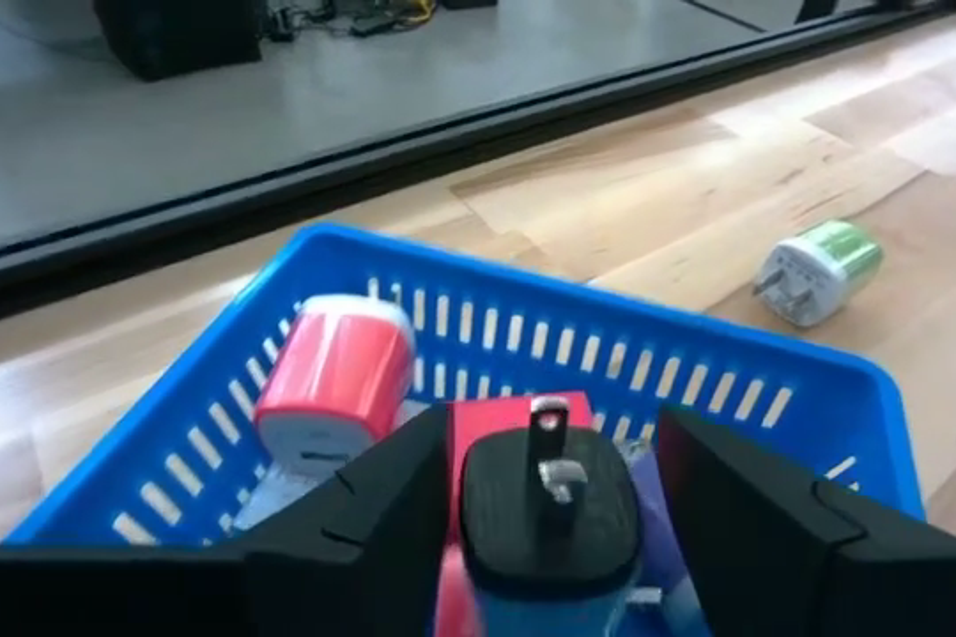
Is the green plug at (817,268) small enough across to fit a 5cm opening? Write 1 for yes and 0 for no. 1
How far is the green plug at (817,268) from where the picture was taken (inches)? 8.2in
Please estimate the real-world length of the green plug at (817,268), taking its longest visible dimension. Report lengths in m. 0.044m
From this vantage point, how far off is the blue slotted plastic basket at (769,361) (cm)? 13.9cm
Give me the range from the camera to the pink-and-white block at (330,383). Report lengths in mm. 124mm
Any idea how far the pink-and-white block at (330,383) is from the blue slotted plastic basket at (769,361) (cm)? 10.3cm
